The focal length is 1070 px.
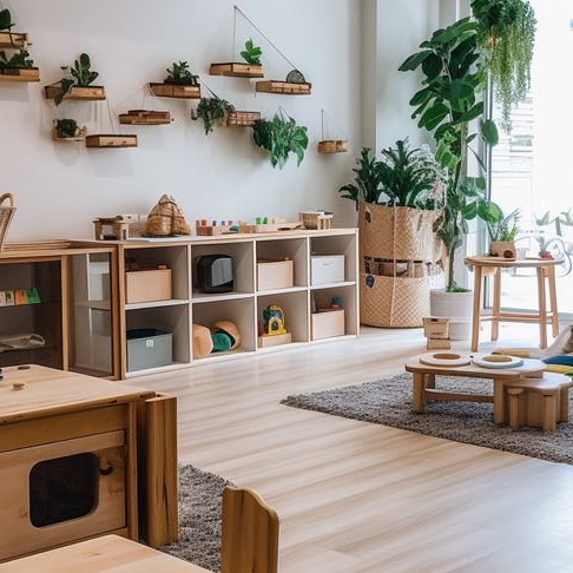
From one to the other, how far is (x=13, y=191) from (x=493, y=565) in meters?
3.92

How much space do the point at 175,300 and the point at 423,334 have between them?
2073 mm

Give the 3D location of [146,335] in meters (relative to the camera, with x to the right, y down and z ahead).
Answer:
(-0.83, 0.29, 6.40)

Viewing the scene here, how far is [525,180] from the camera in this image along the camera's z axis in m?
8.42

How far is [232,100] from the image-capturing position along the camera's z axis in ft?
23.9

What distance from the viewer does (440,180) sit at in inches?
311

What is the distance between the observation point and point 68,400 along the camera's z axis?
3150 millimetres

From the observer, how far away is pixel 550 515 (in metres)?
3.62

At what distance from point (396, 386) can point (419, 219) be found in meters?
2.30

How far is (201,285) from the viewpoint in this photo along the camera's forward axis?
6.73 meters

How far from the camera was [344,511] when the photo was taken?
369 cm

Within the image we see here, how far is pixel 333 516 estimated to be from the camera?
3628 mm

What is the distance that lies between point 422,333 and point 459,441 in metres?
3.19

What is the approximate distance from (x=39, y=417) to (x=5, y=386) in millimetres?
394

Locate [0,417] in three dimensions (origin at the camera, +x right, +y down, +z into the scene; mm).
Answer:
(-777, 358, 2940)

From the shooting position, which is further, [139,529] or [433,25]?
[433,25]

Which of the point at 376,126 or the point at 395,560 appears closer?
the point at 395,560

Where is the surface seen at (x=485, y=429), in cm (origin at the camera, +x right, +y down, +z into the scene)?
(90, 65, 480)

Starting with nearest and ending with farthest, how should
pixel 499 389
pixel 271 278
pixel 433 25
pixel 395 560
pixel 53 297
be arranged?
pixel 395 560 → pixel 499 389 → pixel 53 297 → pixel 271 278 → pixel 433 25

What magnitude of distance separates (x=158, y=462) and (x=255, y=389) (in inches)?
101

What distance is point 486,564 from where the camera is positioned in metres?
3.17

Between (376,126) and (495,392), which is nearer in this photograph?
(495,392)

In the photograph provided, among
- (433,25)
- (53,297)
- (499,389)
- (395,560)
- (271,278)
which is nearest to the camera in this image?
(395,560)
